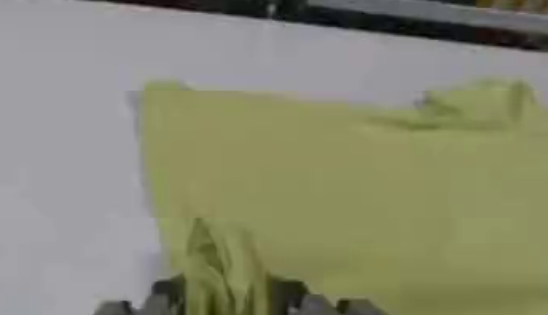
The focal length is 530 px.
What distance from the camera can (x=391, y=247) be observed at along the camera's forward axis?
325 millimetres

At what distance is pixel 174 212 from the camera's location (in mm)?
312

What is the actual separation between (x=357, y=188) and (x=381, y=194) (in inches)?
0.66

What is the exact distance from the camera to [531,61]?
0.76 meters

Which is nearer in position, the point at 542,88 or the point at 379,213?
the point at 379,213

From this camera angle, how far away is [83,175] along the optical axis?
324mm

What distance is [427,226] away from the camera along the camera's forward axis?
361 mm

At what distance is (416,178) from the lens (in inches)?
16.25

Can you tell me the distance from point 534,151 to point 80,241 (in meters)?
0.40

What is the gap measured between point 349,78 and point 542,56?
1.201 ft

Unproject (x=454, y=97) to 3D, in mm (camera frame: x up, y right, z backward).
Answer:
(58, 174, -546)

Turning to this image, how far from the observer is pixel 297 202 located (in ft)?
1.13

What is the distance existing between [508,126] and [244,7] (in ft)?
2.71

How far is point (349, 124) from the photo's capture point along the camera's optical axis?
0.46m

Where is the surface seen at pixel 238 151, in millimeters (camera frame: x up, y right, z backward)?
(4, -27, -387)

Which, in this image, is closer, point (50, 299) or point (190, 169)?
point (50, 299)

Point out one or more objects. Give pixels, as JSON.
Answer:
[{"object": "green fabric", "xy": [220, 279]}]

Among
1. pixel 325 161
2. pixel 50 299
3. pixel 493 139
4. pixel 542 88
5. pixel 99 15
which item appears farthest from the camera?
pixel 542 88
